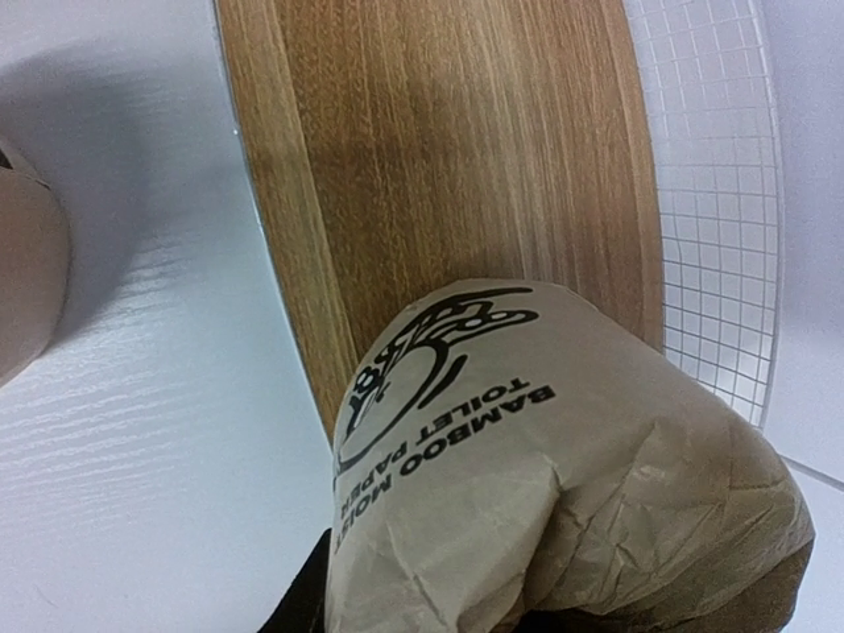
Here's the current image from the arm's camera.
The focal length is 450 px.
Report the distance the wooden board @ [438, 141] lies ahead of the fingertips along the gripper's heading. Approximately 10.8 centimetres
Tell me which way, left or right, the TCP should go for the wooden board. Right
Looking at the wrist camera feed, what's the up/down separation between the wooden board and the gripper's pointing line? Up: 7.6 centimetres
